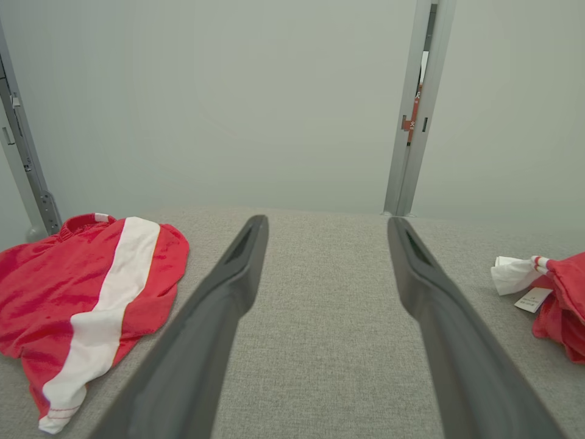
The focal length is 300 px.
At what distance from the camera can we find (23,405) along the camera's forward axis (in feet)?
0.730

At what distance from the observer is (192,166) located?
809mm

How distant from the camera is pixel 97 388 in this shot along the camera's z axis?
0.766 feet

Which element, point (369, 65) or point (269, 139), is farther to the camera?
point (269, 139)

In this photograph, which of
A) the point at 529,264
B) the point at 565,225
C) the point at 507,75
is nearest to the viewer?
the point at 529,264

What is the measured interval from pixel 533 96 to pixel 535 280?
0.598m

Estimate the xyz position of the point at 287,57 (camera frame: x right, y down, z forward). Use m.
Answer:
(-0.012, -0.370, 0.665)

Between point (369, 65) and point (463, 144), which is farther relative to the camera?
point (463, 144)

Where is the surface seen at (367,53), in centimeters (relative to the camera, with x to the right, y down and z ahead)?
(16.9, -37.5, 64.3)

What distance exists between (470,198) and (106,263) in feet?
2.675

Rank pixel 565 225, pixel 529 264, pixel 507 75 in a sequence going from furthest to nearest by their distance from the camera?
pixel 565 225, pixel 507 75, pixel 529 264

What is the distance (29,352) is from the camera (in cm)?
22.6

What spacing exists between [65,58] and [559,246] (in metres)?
1.086

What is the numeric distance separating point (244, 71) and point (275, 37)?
104mm

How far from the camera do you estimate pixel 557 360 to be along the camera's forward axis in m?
0.242

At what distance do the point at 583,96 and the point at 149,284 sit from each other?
96.3 centimetres

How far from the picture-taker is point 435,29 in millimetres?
608

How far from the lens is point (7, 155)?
605 mm

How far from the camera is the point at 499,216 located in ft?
2.551

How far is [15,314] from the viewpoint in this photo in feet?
0.874

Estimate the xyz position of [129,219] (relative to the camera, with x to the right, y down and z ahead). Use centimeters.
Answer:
(-19.4, 0.0, 36.6)

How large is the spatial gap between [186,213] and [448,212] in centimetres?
67.0

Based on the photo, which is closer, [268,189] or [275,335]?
[275,335]
